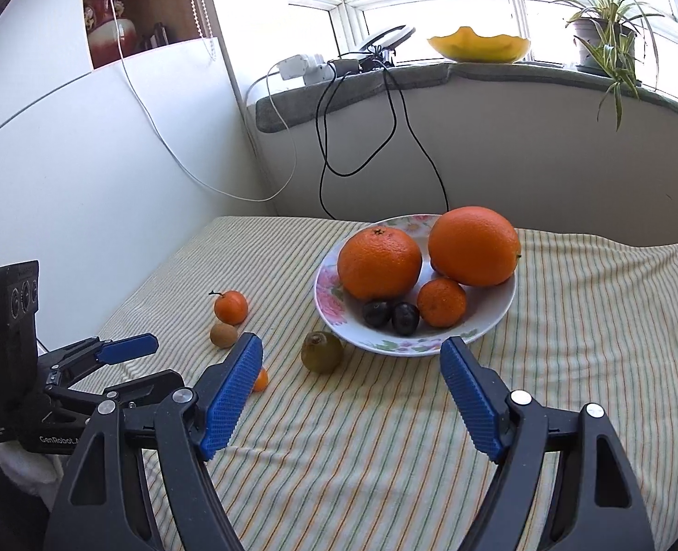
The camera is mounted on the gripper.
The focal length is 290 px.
[request] Which one is closer up, point <235, 326> or point <400, 418>?
[reply] point <400, 418>
[request] Answer this for the image: point <170, 73> closer to the camera than point <175, 350>? Yes or no?
[reply] No.
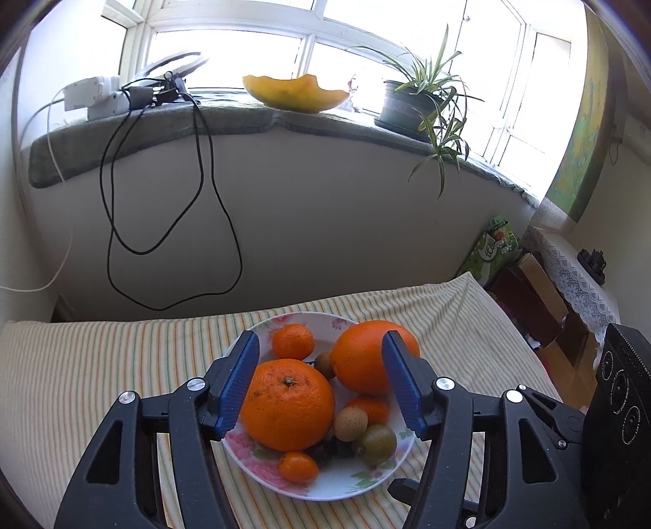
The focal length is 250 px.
[request] Which one is closer up, point <400, 457> or point <230, 114>?
[reply] point <400, 457>
[request] Answer this for the image: point <508, 216> closer to the camera than point <149, 250>? Yes or no?
[reply] No.
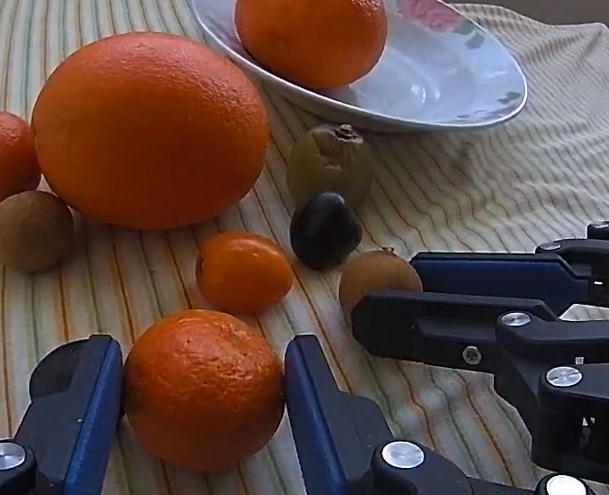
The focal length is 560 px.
[request] Which one is closer up, point <53, 418> or point <20, 165>?
[reply] point <53, 418>
[request] Answer this for the image: point <453, 361> closer to the camera than point <198, 268>? Yes or no?
[reply] Yes.
